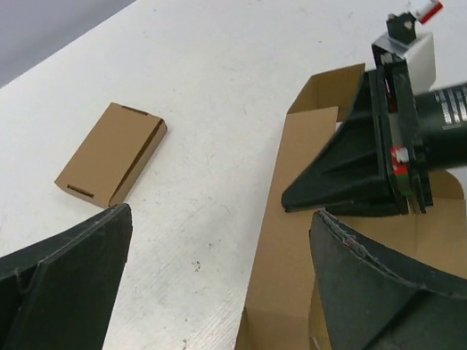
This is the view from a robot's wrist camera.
### how long the box at (101, 175) is? Report lengths in m. Number only.
0.132

### For this image, determine the depth of the box at (101, 175). Report lengths in m. Number only.
0.418

